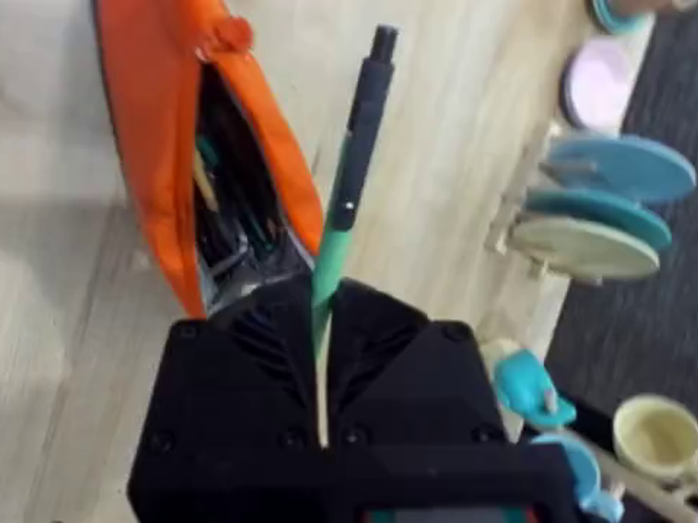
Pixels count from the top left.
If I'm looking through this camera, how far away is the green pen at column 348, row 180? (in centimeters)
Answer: Its depth is about 17.5cm.
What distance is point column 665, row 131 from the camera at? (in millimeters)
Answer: Approximately 1778mm.
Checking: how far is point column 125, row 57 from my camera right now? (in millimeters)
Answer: Roughly 285mm.
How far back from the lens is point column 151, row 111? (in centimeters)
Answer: That's 28.1cm.
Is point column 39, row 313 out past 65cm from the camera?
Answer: no
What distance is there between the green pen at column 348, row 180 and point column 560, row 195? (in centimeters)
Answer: ~31.6cm
